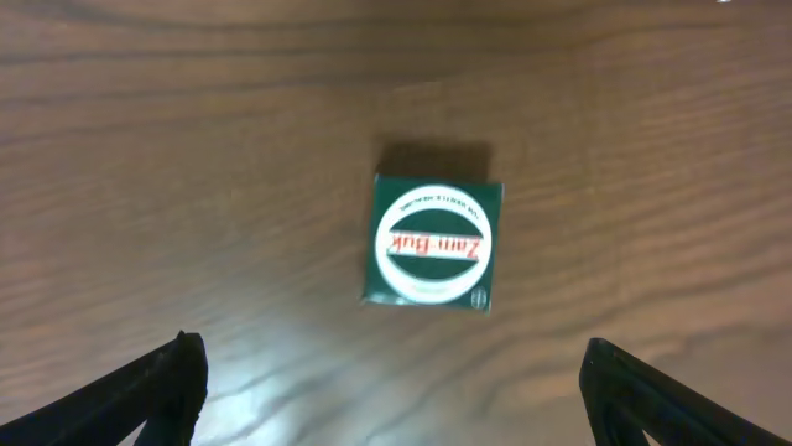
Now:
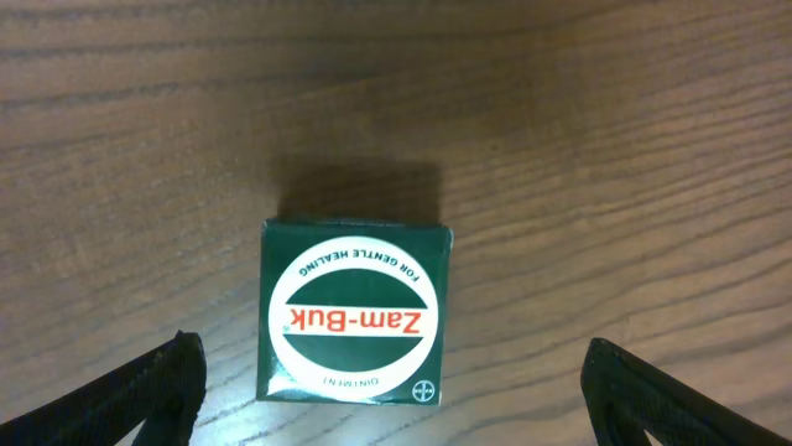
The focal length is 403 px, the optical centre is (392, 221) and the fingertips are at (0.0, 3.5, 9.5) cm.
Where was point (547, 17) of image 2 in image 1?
[570, 40]
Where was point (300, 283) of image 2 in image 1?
[399, 216]
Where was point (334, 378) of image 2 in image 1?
[418, 286]
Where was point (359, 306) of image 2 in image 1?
[438, 234]
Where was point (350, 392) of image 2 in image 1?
[428, 297]
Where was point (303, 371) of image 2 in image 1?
[397, 280]
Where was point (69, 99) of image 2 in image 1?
[232, 87]
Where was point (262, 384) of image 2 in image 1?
[367, 289]
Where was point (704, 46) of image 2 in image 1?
[682, 64]
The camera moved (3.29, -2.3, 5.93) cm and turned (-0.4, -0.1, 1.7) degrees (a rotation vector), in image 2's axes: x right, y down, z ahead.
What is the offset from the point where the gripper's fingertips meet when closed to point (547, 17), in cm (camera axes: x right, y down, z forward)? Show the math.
Match in image 1: (570, 40)
Lens distortion: small
Without the rotation = (570, 40) rotated by (0.4, 0.1, -1.7) degrees = (566, 31)
Shift in x = 566 - 547 = 19 px
Pixels from centre = 566 - 392 = 174 px
Depth = (focal length · move right - pixels from centre · move ahead) / shift = (403 · 3.29 - 174 · 5.93) / 19 = (1325.87 - 1031.82) / 19 = 294.05 / 19 = 15.5 cm
Right of the camera ≈ 6.1 cm
Down from the camera ≈ -7.9 cm
Offset = (right, down, depth) - fingertips = (6.1, -7.9, 15.5) - (0.0, 3.5, 9.5) = (6.1, -11.4, 6.0) cm
Between the fingers? no
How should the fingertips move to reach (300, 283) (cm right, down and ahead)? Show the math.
Match in image 1: (399, 216)
Lens distortion: small
Without the rotation = (399, 216) rotated by (0.4, 0.1, -1.7) degrees = (400, 213)
Shift in x = 400 - 300 = 100 px
Pixels from centre = 400 - 392 = 8 px
Depth = (focal length · move right - pixels from centre · move ahead) / shift = (403 · 3.29 - 8 · 5.93) / 100 = (1325.87 - 47.44) / 100 = 1278.43 / 100 = 12.8 cm
Right of the camera = (x - centre x) · depth / focal length = (300 - 392) · 12.8 / 403 = -2.9 cm
Down from the camera = (y - centre y) · depth / focal length = (283 - 221) · 12.8 / 403 = 2.0 cm
Offset = (right, down, depth) - fingertips = (-2.9, 2.0, 12.8) - (0.0, 3.5, 9.5) = (-2.9, -1.5, 3.3) cm
Between the fingers? no
